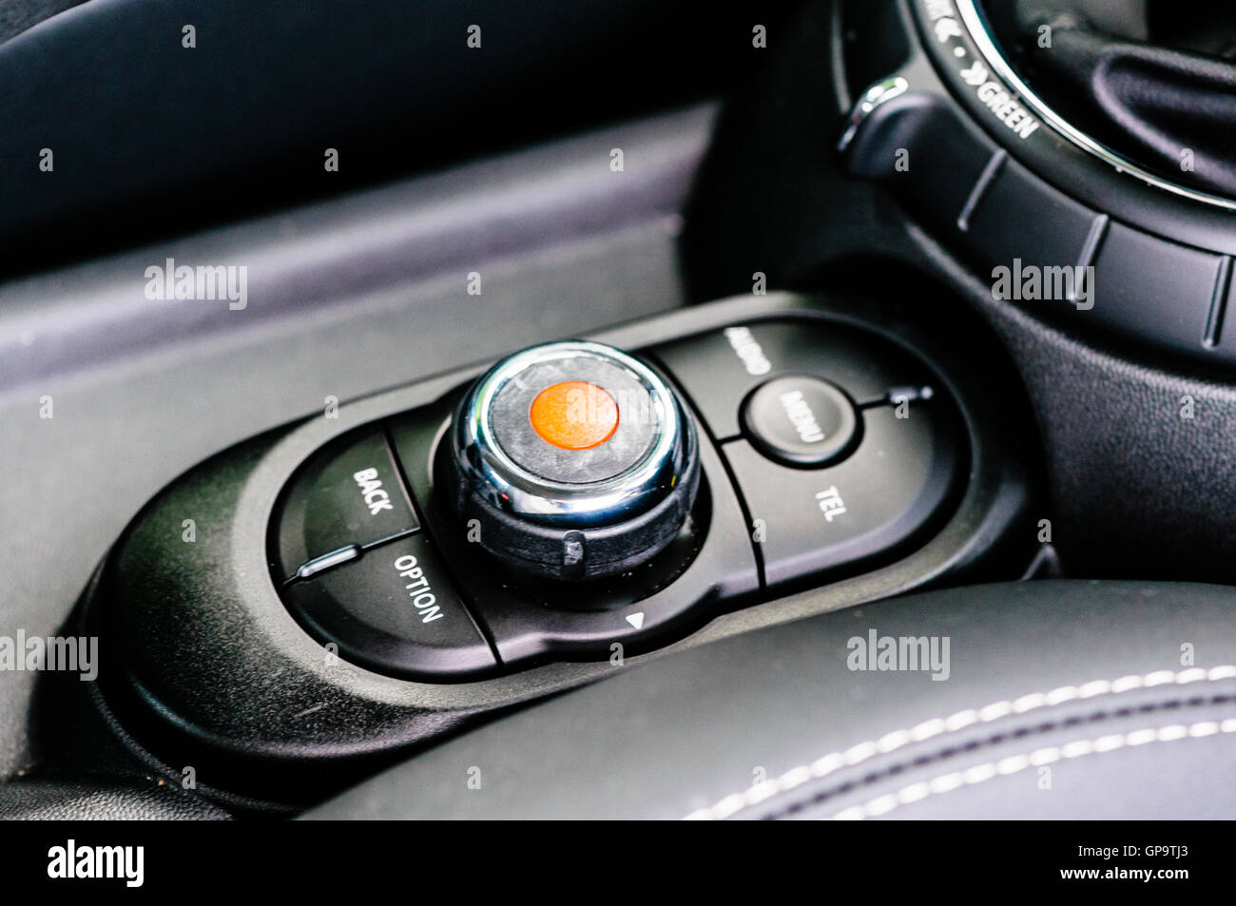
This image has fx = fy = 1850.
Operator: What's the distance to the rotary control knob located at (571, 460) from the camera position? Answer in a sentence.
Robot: Seen from the camera, the rotary control knob located at (571, 460) lies at a depth of 11.0 inches.
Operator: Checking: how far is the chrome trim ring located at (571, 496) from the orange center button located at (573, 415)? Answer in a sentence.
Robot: The distance from the chrome trim ring located at (571, 496) to the orange center button located at (573, 415) is 0.6 inches.
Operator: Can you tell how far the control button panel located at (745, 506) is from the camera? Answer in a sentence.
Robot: The camera is separated from the control button panel located at (745, 506) by 11.8 inches.
